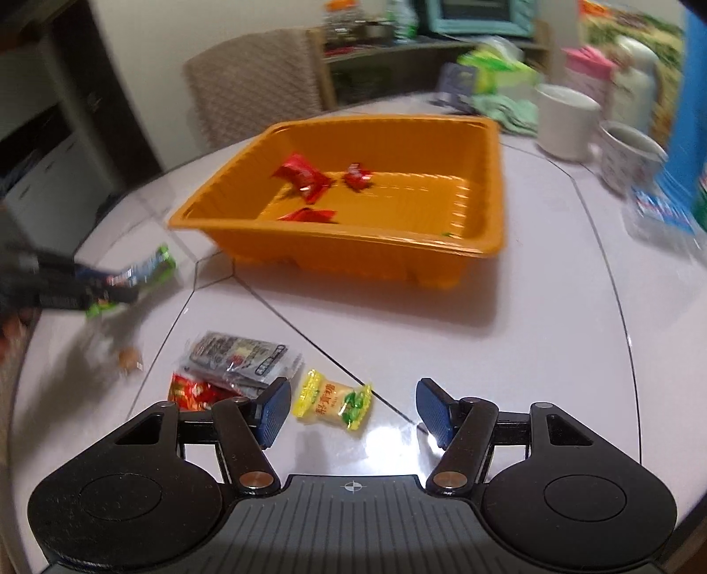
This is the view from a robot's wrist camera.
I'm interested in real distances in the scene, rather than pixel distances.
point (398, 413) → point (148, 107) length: 1505 millimeters
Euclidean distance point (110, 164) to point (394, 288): 3323 millimeters
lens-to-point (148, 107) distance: 1004 millimeters
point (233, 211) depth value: 320 millimeters
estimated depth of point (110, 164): 2256 millimeters
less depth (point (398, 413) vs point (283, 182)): Point (398, 413)
